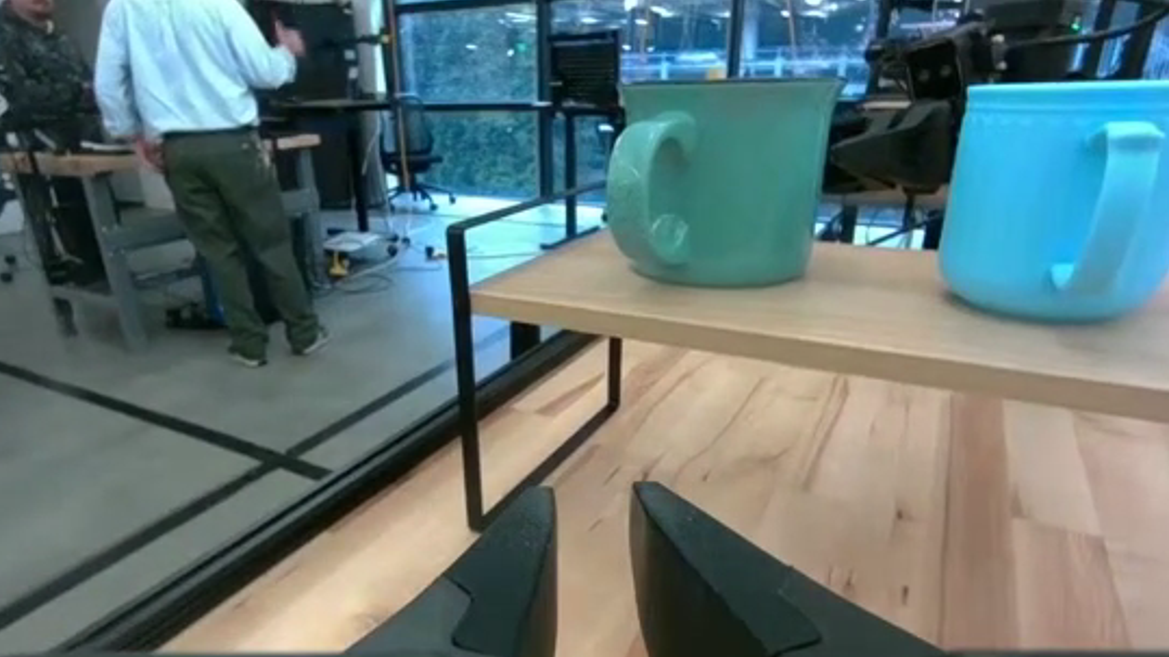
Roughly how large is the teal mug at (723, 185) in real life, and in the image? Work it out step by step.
Physical size ≈ 9.6 cm
Endpoints: (723, 81), (723, 287)
Apparent size = 287 − 81 = 206 px
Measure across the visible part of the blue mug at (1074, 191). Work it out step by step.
Physical size ≈ 9.2 cm
Endpoints: (1074, 81), (1074, 321)
Apparent size = 321 − 81 = 240 px
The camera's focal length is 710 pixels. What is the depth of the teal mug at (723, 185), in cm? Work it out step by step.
Depth = focal length × physical size / apparent size = 710 × 9.6 / 206 = 33.1 cm
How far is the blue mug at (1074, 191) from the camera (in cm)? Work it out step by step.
Depth = focal length × physical size / apparent size = 710 × 9.2 / 240 = 27.2 cm
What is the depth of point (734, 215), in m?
0.338
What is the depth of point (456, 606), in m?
0.066
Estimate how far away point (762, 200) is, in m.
0.336
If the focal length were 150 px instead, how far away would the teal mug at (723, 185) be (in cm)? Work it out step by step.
Depth = focal length × physical size / apparent size = 150 × 9.6 / 206 = 7.0 cm
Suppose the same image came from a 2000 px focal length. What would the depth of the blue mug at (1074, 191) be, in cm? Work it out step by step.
Depth = focal length × physical size / apparent size = 2000 × 9.2 / 240 = 76.7 cm
